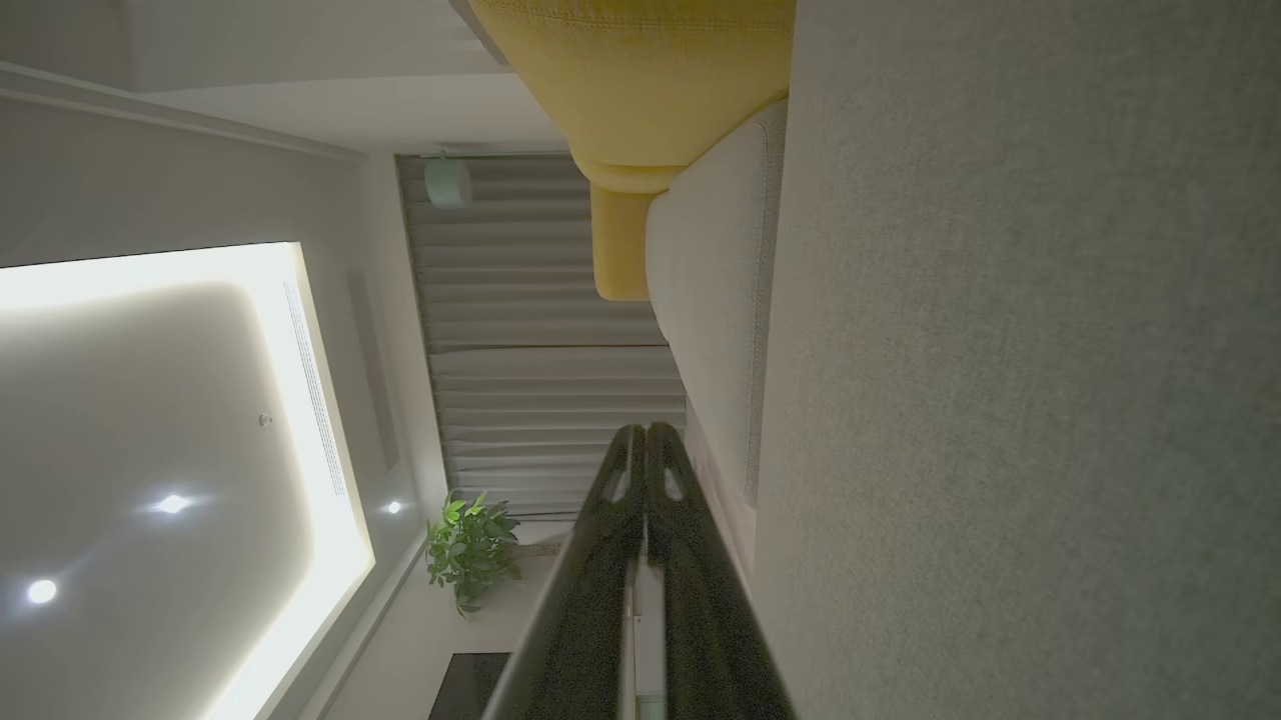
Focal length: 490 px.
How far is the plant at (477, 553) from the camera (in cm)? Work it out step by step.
Actual size: about 56.9 cm
Opposite edges: (429, 555), (509, 553)
Size in the image = sqrt((509 - 429)^2 + (555 - 553)^2) = 80 px
Depth = focal length * actual size / size in the image = 490 * 56.9 / 80 = 348.5 cm
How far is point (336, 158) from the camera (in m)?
3.203
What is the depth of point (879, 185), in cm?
22.5
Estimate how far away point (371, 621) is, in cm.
328.6
